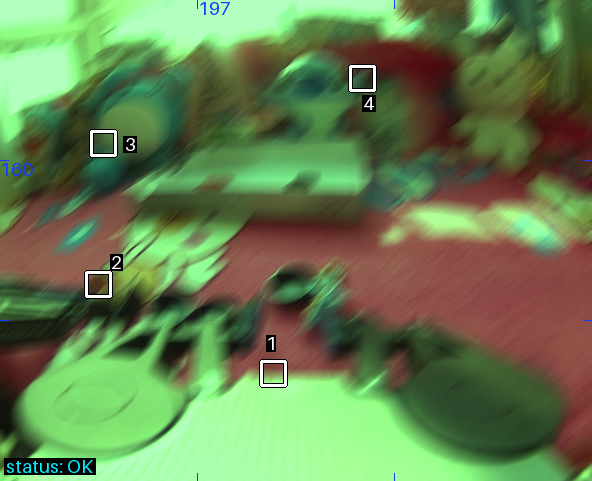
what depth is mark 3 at 45.1 centimeters
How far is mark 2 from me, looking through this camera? 19.9 centimeters
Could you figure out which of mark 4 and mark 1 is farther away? mark 4
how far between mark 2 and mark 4 55.7 centimeters
